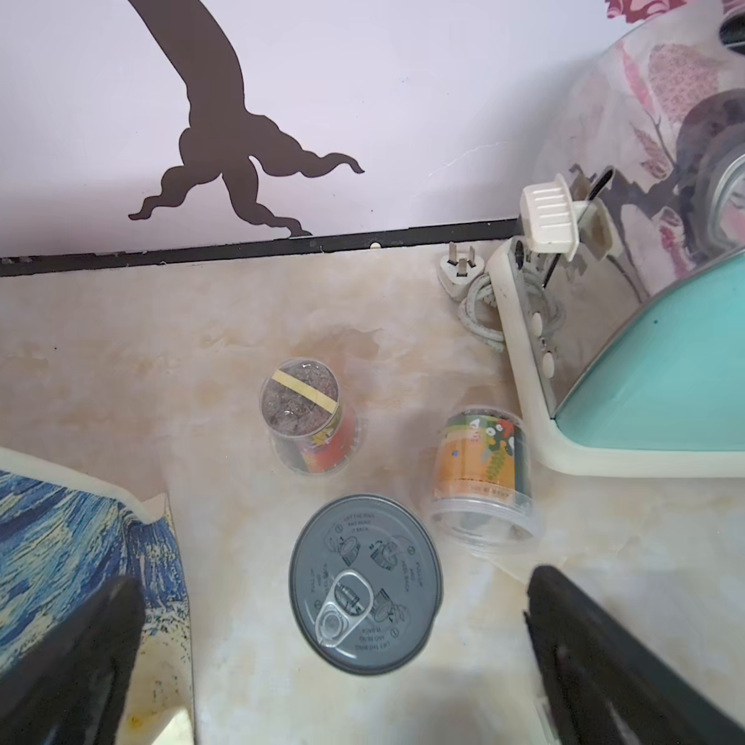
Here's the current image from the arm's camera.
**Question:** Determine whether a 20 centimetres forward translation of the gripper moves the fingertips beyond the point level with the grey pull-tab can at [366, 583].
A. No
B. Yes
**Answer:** B. Yes

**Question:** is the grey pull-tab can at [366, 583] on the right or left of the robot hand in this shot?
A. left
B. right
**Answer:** B. right

